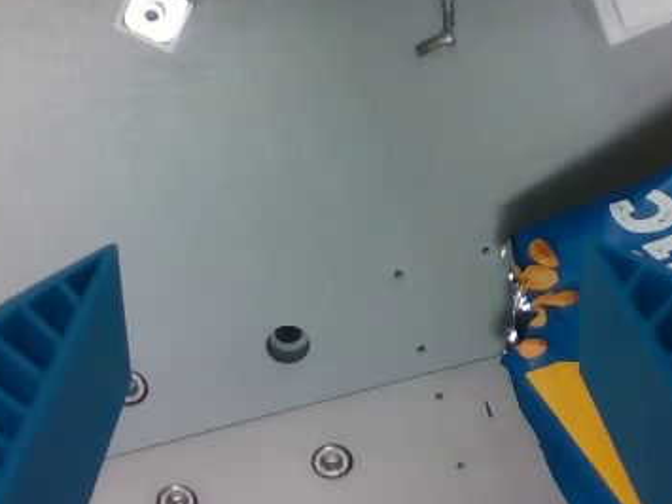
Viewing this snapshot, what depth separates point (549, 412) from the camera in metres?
0.455

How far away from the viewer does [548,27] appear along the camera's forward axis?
1.383ft

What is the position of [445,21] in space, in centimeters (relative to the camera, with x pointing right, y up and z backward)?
(4.0, 8.4, -41.8)

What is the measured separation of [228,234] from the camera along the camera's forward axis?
457mm

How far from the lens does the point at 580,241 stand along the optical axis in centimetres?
41.7

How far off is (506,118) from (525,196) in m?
0.034

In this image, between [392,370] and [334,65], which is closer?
[334,65]

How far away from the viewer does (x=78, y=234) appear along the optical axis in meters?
0.456

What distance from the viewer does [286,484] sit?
0.510 metres

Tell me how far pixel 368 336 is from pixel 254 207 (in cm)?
7.5

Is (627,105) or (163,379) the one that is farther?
(163,379)

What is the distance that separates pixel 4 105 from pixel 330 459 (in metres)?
0.204

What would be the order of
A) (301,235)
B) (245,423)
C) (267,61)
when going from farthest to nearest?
(245,423) > (301,235) > (267,61)

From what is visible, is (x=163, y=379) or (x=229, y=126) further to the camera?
(x=163, y=379)

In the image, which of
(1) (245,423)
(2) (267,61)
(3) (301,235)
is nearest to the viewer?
(2) (267,61)

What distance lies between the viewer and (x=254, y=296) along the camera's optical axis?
1.542 feet

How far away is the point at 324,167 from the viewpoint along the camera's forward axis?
0.445 metres

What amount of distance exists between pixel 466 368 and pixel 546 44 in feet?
0.468

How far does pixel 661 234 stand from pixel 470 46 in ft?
0.319

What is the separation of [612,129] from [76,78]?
204 millimetres

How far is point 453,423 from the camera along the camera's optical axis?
1.635 ft

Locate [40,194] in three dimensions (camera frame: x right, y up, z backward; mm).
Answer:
(-115, 23, -449)

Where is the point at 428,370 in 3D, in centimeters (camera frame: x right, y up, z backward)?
(3.9, -5.0, -48.7)
